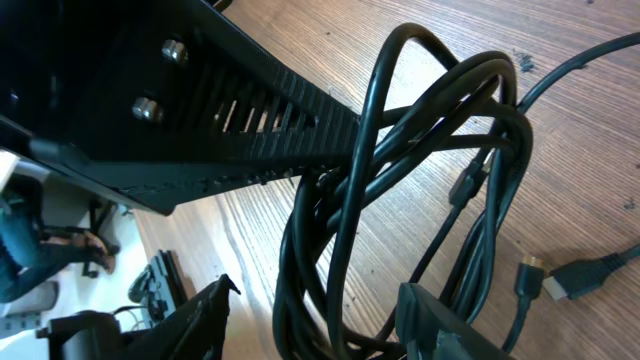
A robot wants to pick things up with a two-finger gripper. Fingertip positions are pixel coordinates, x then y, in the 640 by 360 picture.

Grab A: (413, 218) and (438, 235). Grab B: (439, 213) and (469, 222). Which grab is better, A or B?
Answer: B

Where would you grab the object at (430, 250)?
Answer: [[420, 235], [451, 256]]

